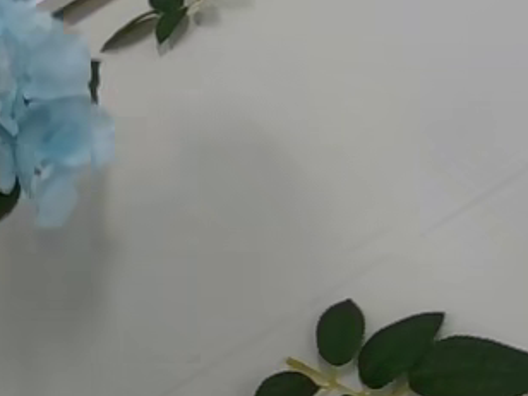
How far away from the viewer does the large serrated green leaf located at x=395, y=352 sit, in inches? 14.7
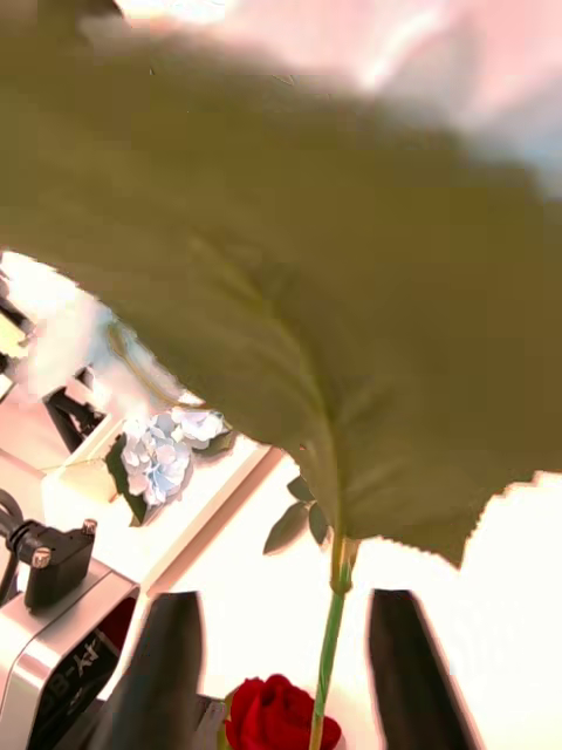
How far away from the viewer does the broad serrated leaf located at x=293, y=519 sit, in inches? 21.1
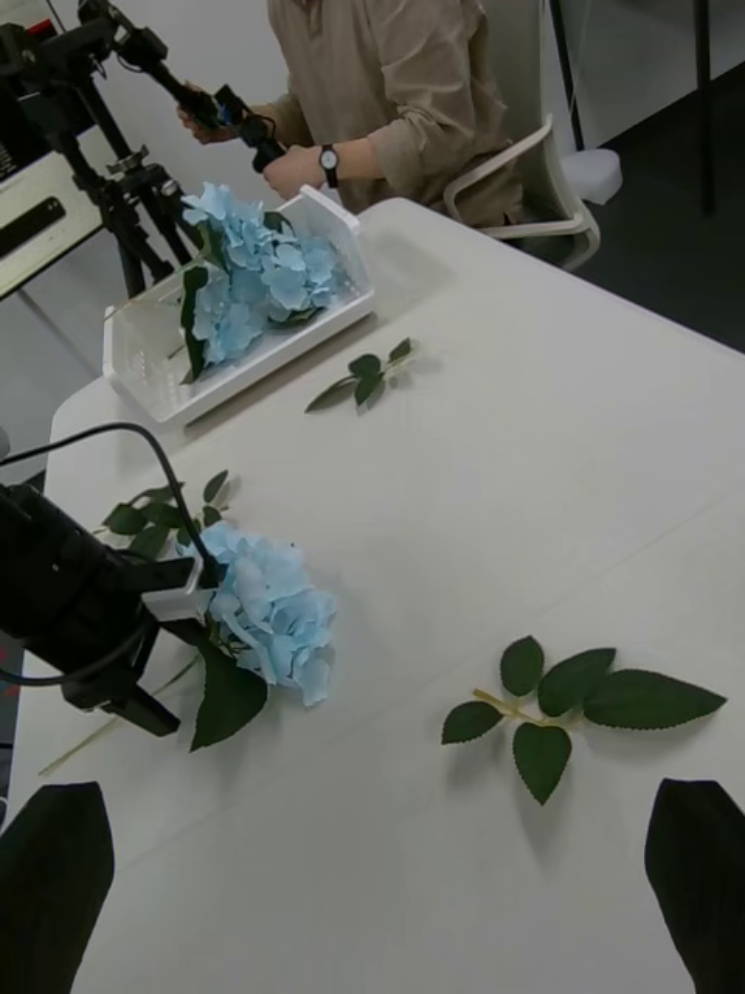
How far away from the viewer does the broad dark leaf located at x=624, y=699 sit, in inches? 13.8
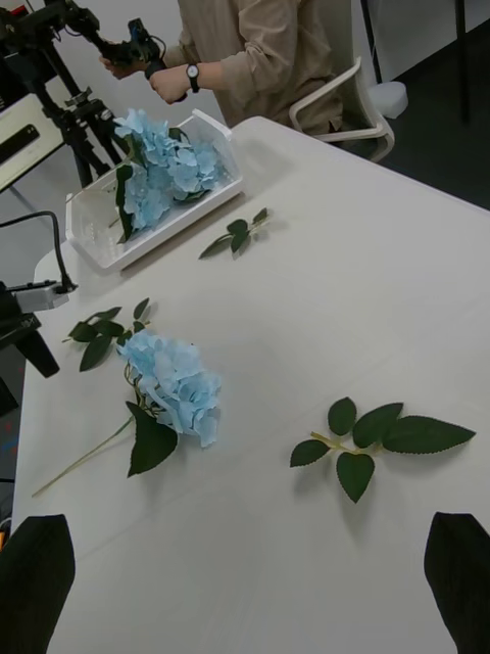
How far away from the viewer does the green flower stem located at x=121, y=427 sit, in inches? 21.1
